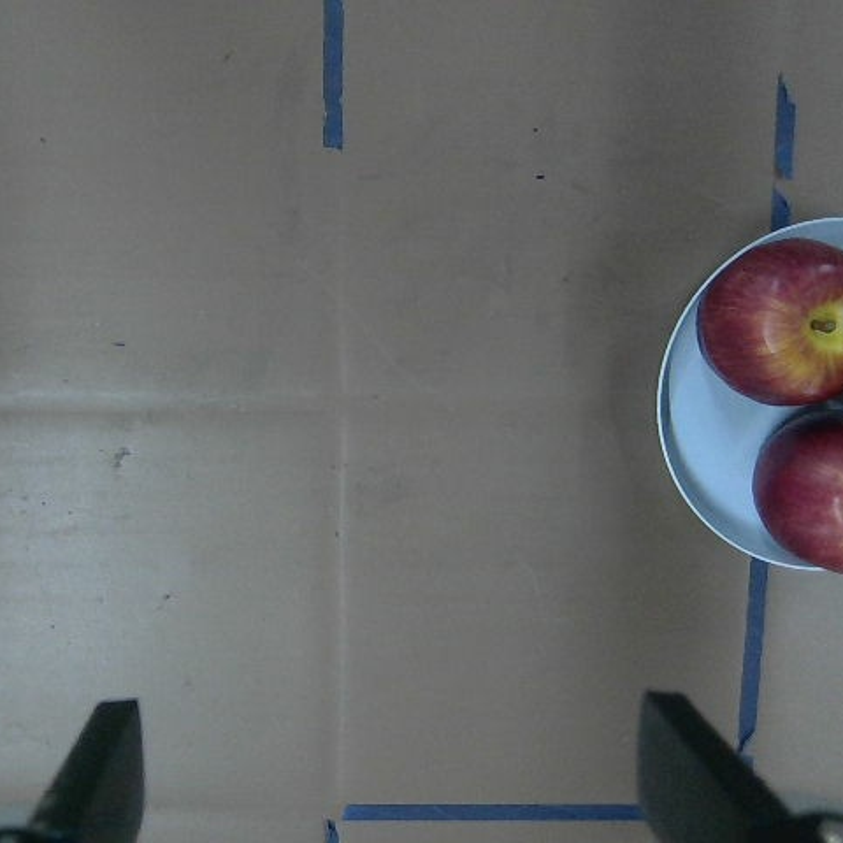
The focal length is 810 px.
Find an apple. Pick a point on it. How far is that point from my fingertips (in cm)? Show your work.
Where the fingertips would meet: at (387, 721), depth ≈ 16.0 cm
Apple: at (791, 315), depth ≈ 36.6 cm
Ahead = object depth - fingertip depth = 36.6 - 16.0 = 20.6 cm
Right of the fingertips ≈ 19.7 cm
Down from the fingertips ≈ -10.6 cm
Total distance = √(ahead² + right² + down²) = √(20.6² + 19.7² + (-10.6)²) = 30.4 cm
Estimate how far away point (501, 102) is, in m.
0.42
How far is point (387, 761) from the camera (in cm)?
46.4
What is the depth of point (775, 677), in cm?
45.8
